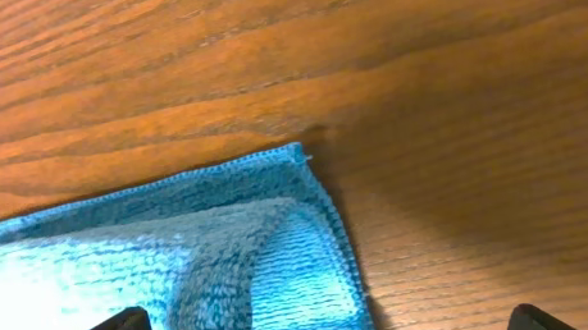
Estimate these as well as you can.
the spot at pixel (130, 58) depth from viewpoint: 8 inches
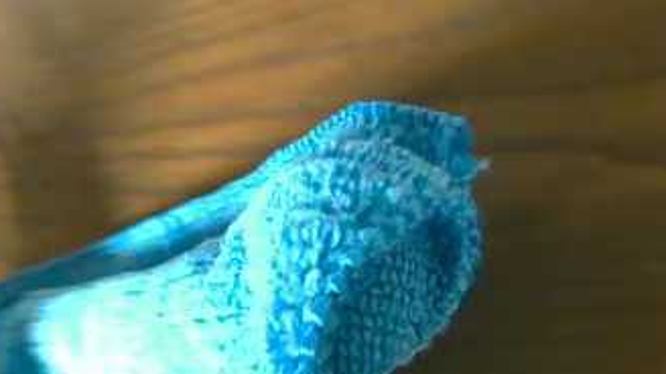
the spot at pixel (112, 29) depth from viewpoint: 10 inches
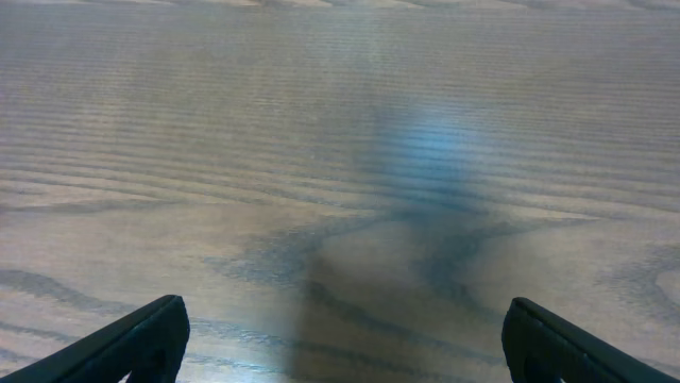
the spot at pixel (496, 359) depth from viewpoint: 7 inches
